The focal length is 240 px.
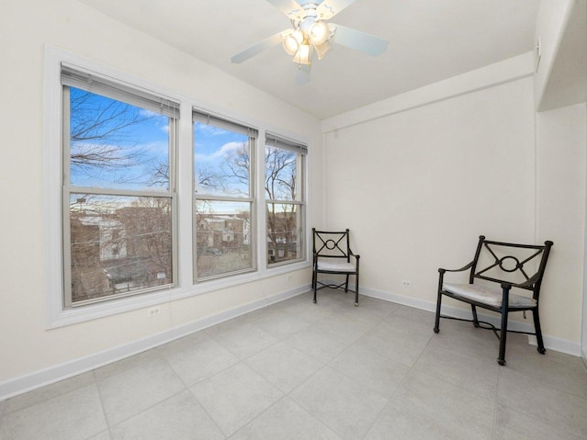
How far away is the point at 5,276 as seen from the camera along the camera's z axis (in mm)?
1516

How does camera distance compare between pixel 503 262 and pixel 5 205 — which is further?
pixel 503 262

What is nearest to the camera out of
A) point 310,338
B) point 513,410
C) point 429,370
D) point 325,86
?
point 513,410

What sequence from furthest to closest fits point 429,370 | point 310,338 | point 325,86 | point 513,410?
1. point 325,86
2. point 310,338
3. point 429,370
4. point 513,410

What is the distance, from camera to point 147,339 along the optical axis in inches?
81.9

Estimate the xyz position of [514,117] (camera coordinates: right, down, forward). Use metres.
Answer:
(2.25, -1.05, 2.39)

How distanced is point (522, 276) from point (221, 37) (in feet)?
12.0

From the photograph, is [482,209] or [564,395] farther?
[482,209]

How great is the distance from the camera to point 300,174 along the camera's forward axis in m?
3.82

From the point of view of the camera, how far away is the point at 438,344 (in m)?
2.17

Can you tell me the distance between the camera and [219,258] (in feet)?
8.95

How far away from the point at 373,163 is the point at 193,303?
9.63ft

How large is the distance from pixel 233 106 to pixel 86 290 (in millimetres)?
2282

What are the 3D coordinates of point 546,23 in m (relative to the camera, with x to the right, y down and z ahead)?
(1.70, -1.32, 1.58)

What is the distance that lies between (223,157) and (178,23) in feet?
4.02

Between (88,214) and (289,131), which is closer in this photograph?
(88,214)

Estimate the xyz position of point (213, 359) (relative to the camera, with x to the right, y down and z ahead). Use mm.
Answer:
(-659, 1150, 1937)

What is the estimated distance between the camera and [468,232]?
2674 millimetres

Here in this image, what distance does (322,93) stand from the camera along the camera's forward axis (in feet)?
10.1

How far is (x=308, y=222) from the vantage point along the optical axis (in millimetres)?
3774

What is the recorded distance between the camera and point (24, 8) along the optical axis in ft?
5.12

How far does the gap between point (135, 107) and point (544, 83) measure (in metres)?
3.32

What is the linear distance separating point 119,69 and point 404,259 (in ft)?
11.9
